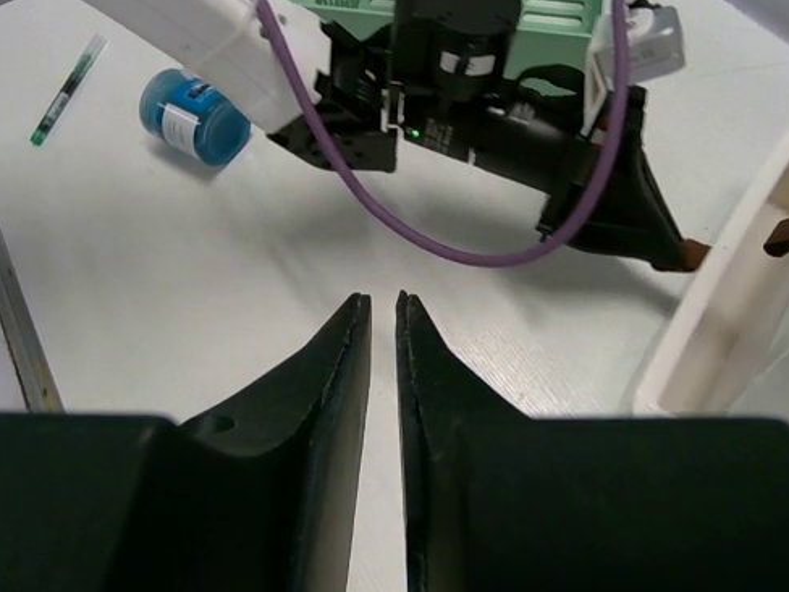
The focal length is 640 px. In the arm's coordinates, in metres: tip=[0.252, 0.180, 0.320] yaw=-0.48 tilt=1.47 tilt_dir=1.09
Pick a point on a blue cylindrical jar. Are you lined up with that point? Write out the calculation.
Blue cylindrical jar: at (186, 112)
Going straight down, the gripper lands at: (425, 525)
Error right in the image ≈ -0.192 m
Error up in the image ≈ 0.304 m
Image right, in the arm's axes = (cos(yaw), sin(yaw)) = (cos(-0.48), sin(-0.48)) = (0.887, -0.462)
Image up, in the arm's axes = (-sin(yaw), cos(yaw)) = (0.462, 0.887)
Move = error right × image right + error up × image up = -0.192 × (0.887, -0.462) + 0.304 × (0.462, 0.887) = (-0.030, 0.358) m
New position = tip + move = (0.252, 0.180) + (-0.030, 0.358) = (0.222, 0.538) m
Distance to move = √((-0.030)² + 0.358²) = 0.359 m
Lined up (within 0.02 m)? 0.359 ≥ 0.02, so no
